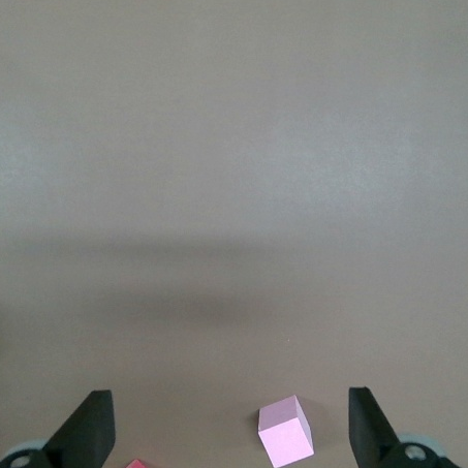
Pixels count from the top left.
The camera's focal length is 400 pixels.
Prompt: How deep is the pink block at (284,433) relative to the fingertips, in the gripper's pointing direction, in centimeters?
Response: 35.6

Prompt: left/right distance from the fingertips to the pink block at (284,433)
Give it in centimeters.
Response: right 5.0

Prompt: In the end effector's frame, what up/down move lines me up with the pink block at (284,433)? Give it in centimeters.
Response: down 23.9

